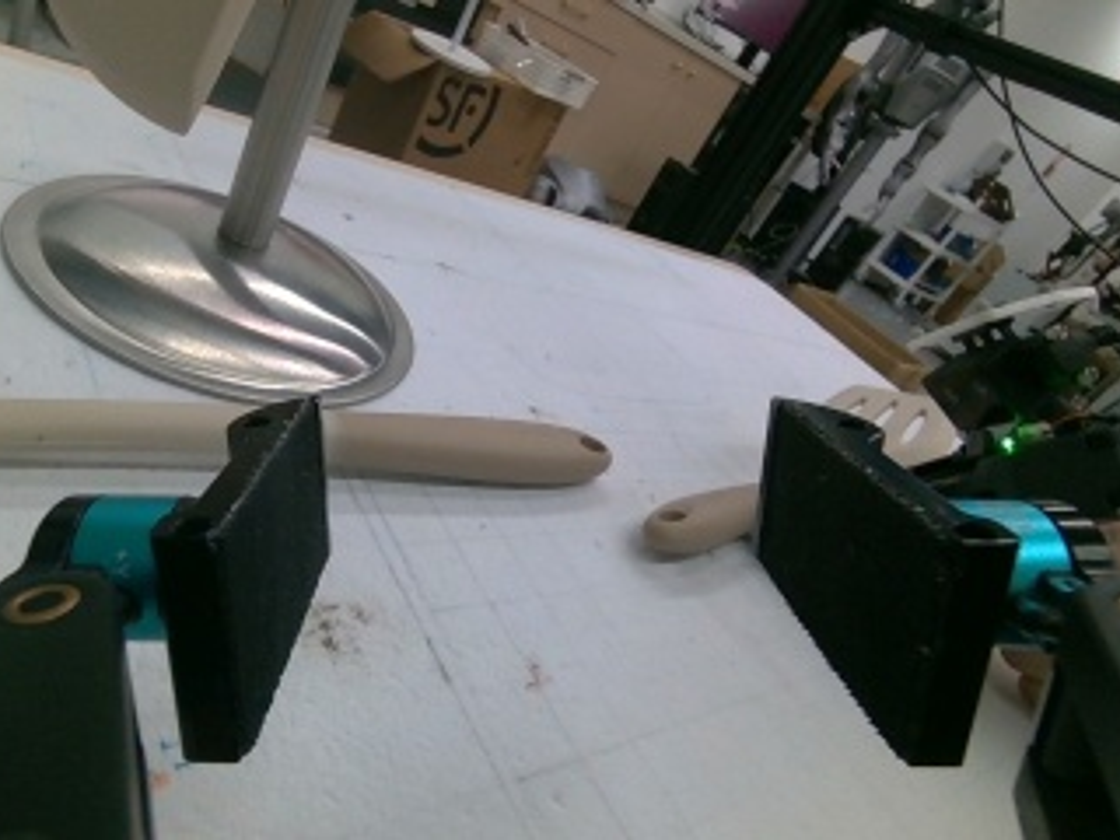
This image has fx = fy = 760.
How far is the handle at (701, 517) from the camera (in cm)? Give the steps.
Physical span ~ 2.0 cm
Endpoints: (696, 494), (710, 549)
Span in pixels = sqrt((710 - 696)**2 + (549 - 494)**2) = 57 px
Depth = focal length * physical span / span in pixels = 760 * 2.0 / 57 = 26.7 cm
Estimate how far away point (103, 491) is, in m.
0.182
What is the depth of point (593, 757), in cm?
18.7
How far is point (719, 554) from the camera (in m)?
0.293
